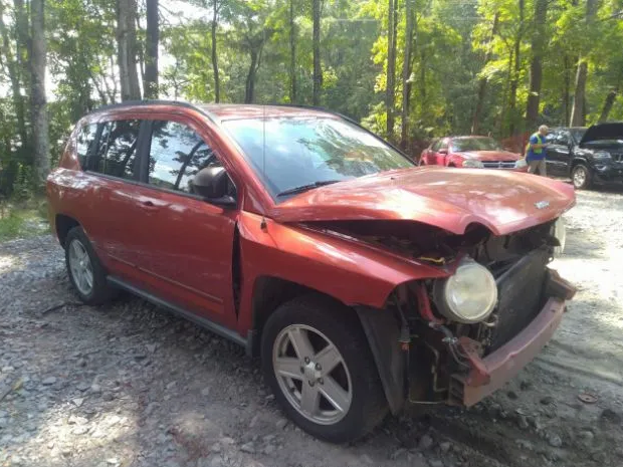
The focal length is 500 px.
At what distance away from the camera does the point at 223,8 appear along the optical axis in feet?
81.7

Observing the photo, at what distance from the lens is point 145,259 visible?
4.03m

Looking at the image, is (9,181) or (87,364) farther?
(9,181)

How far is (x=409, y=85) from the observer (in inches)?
988

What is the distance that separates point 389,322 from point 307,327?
1.68 ft

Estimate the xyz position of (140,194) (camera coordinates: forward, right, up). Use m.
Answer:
(3.97, -1.35, 0.31)

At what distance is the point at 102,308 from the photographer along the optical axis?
5085 mm

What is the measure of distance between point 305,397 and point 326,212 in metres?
1.12

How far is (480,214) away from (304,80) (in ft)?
82.3

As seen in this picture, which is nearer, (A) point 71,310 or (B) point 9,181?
(A) point 71,310

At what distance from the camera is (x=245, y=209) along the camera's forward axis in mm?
3128

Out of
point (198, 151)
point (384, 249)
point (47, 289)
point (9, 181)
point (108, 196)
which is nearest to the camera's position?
point (384, 249)

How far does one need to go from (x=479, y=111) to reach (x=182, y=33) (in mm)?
15473

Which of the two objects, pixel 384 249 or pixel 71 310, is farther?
pixel 71 310

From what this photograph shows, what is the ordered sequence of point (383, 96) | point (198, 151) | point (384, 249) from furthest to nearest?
point (383, 96)
point (198, 151)
point (384, 249)

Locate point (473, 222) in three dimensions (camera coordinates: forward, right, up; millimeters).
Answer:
(2364, 759, 52)

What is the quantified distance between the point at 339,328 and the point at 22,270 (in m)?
5.41

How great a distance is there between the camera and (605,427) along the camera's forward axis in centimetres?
302

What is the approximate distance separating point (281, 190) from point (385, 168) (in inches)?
41.5

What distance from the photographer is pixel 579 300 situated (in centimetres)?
501

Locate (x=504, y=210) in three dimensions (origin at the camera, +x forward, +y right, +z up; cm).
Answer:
(263, 101, 12)

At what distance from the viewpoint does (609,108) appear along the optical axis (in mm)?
24430

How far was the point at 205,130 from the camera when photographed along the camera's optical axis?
352cm
